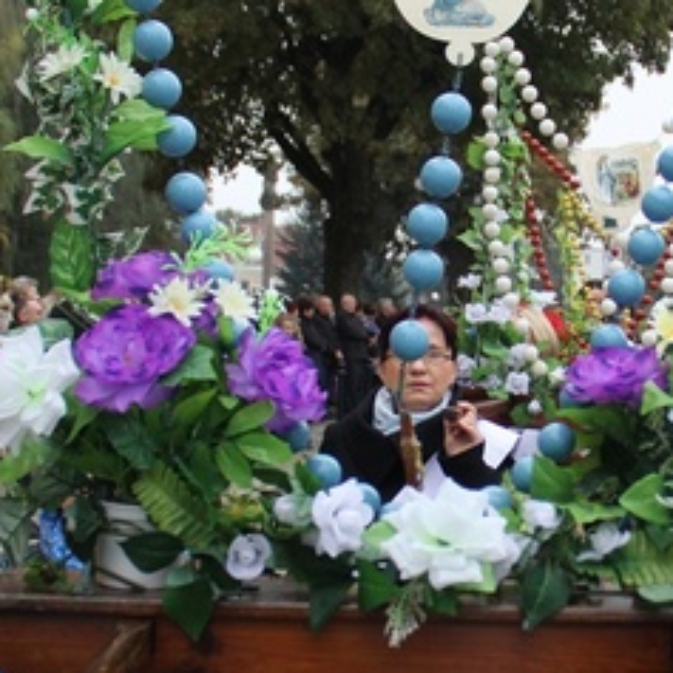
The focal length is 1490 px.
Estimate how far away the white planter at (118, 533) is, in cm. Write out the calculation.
Opposite edges: (129, 504), (129, 590)
True size ≈ 12.8 cm
Size in pixels = 590 - 504 = 86 px
Distance from the camera = focal length · true size / size in pixels = 1490 · 12.8 / 86 = 221.8 cm
